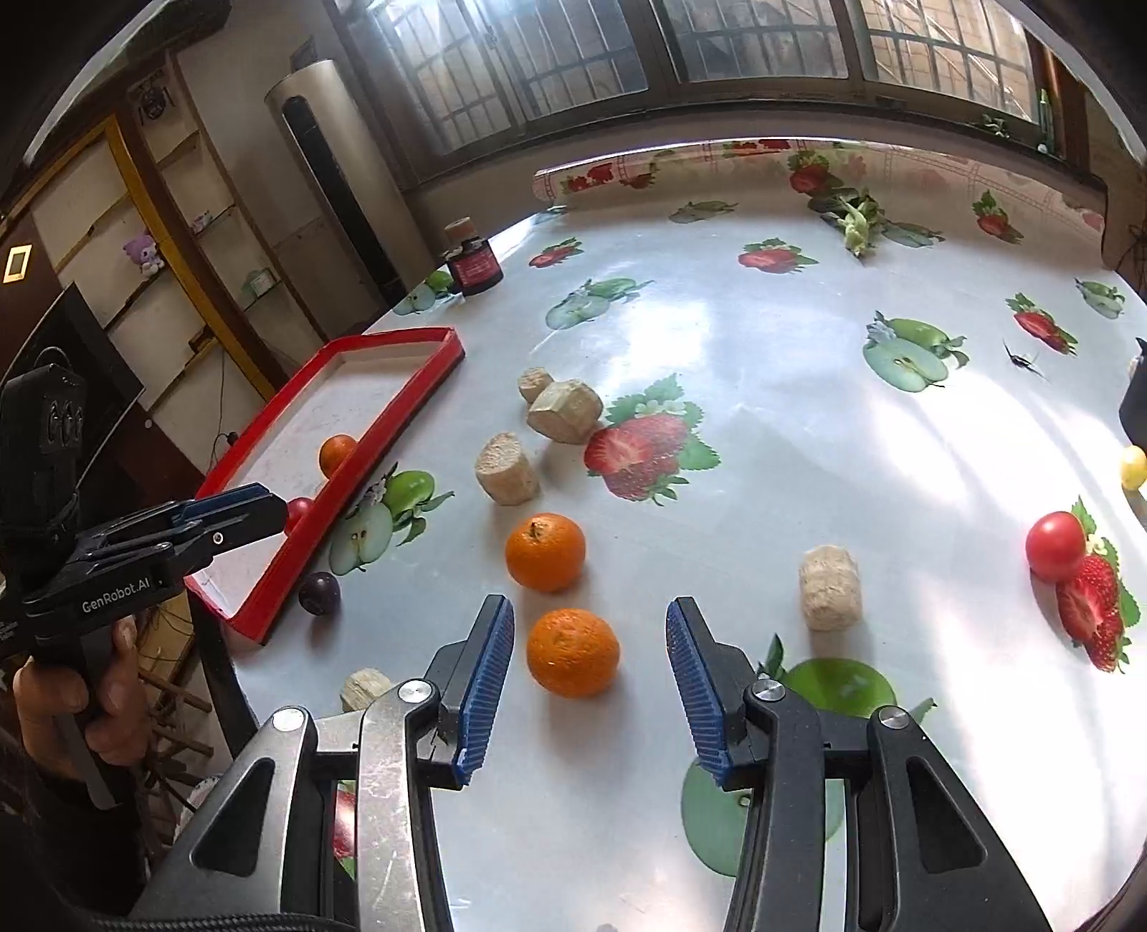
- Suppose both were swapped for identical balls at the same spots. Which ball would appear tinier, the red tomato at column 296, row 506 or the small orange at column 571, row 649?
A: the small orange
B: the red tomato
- B
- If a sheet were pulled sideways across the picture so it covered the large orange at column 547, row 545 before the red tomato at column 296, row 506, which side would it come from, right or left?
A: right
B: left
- A
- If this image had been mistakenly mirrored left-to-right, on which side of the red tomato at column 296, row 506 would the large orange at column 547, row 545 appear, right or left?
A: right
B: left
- B
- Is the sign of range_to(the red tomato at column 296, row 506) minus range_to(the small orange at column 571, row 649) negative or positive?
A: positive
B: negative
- A
